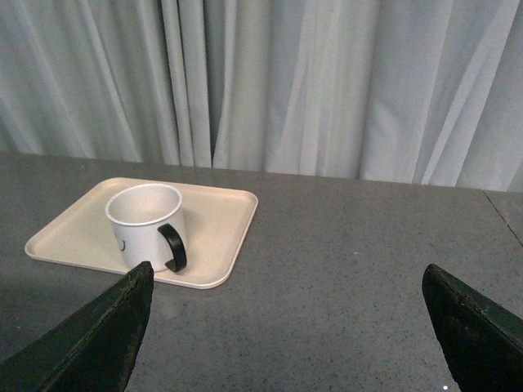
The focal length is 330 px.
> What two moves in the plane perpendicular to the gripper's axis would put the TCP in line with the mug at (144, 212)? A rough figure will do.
left by 0.18m, down by 0.18m
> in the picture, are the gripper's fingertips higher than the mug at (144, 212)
no
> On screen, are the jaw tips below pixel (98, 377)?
no
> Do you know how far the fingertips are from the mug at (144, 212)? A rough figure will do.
0.40m
